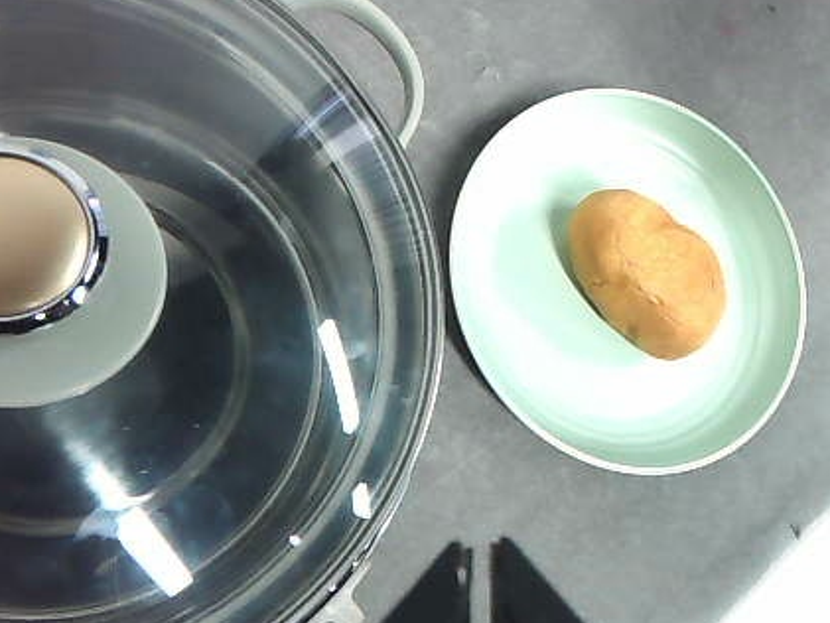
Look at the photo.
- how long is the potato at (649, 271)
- 9.2 centimeters.
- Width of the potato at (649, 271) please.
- Maybe 6.1 centimeters.
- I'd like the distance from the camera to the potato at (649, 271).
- The potato at (649, 271) sits about 44.4 centimeters away.
